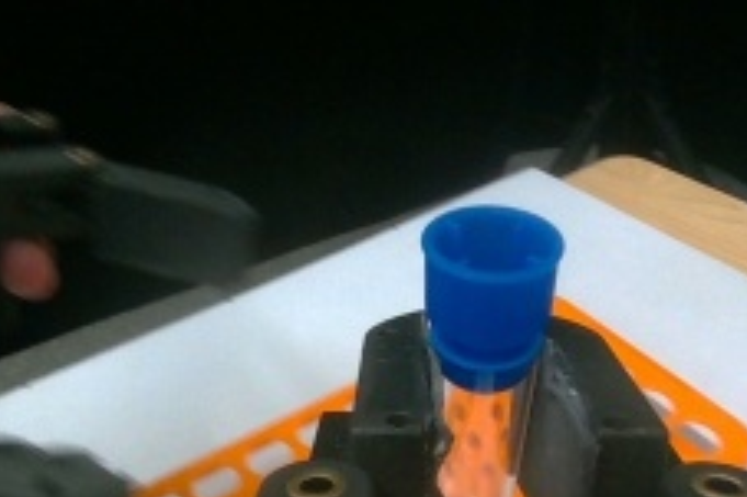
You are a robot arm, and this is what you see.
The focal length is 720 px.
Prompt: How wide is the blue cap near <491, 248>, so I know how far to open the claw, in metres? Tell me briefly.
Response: In reality, the blue cap near <491, 248> is 0.013 metres wide.

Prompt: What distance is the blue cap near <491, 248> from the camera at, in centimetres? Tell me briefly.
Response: The range from the camera to the blue cap near <491, 248> is 7.6 centimetres.

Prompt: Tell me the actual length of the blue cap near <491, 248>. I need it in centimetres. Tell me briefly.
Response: The longest visible dimension of the blue cap near <491, 248> is 2.0 centimetres.

